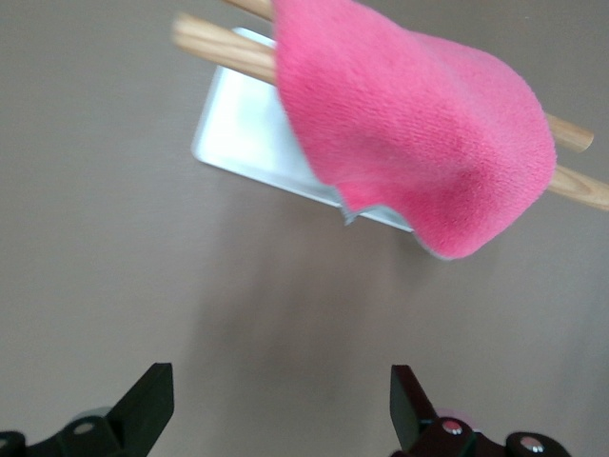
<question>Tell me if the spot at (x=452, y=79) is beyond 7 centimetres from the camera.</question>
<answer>yes</answer>
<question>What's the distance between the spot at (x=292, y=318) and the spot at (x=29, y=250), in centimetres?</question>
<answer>My estimate is 20.2 centimetres.</answer>
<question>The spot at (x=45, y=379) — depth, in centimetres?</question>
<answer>Somewhere near 27.2 centimetres.</answer>
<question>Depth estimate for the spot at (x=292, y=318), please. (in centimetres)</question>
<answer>30.1 centimetres or so.</answer>
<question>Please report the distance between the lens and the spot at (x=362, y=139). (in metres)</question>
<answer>It's 0.152 metres away.</answer>
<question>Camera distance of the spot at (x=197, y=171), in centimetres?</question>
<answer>Estimated at 28.4 centimetres.</answer>
